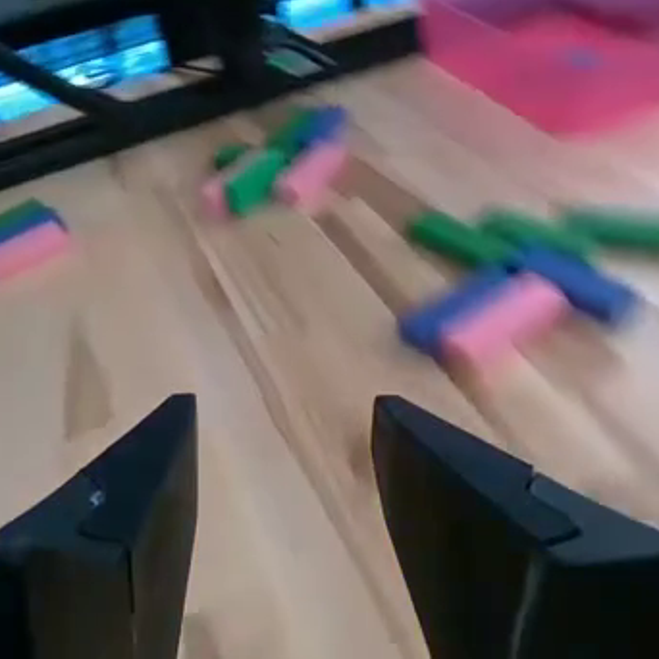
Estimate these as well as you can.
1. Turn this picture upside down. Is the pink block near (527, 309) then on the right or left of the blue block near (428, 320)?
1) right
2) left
2) left
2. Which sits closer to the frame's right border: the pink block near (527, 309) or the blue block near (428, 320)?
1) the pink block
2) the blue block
1) the pink block
